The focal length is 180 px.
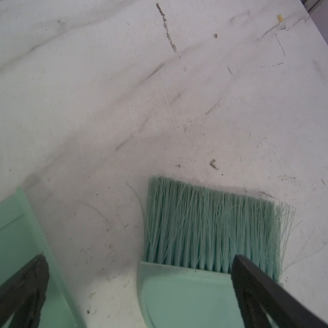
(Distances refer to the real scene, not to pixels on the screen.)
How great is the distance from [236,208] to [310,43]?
0.967 feet

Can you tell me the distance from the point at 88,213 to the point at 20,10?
197 millimetres

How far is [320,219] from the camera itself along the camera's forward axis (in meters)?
0.214

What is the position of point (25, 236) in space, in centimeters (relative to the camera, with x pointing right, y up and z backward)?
(-9.7, -4.7, -11.9)

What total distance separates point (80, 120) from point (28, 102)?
0.145 feet

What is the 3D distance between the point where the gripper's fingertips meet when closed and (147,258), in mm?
52

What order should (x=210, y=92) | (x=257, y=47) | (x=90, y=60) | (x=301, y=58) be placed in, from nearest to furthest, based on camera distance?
(x=90, y=60) → (x=210, y=92) → (x=257, y=47) → (x=301, y=58)

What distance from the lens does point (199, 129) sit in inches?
7.68

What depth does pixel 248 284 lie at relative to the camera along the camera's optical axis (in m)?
0.089

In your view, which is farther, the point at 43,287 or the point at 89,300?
the point at 89,300

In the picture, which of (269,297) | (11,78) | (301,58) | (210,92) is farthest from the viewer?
(301,58)

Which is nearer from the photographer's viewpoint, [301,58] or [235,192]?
[235,192]

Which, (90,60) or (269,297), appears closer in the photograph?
(269,297)

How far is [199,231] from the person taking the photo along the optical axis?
6.26 inches

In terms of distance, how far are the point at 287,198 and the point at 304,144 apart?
7.4 cm

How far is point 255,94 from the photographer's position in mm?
238

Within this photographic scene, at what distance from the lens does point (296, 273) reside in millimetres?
185

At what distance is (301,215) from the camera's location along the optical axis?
207mm

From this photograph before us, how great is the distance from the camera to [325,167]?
0.785ft

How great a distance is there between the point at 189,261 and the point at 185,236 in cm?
1.8

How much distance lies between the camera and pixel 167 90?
19.6 cm

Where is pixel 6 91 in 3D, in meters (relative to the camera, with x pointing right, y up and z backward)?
(-0.133, 0.057, -0.140)

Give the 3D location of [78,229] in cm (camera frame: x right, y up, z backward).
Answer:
(-6.4, -4.6, -13.2)

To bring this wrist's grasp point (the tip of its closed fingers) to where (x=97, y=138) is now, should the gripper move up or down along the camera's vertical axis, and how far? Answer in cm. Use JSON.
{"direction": "up", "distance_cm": 7.1}

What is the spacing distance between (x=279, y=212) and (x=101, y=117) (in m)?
0.190

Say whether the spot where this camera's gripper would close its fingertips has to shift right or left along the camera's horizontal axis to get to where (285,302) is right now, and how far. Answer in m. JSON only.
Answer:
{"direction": "right", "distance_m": 0.055}

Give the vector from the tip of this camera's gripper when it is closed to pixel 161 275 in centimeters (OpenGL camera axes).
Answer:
(1.0, -3.0, -4.9)
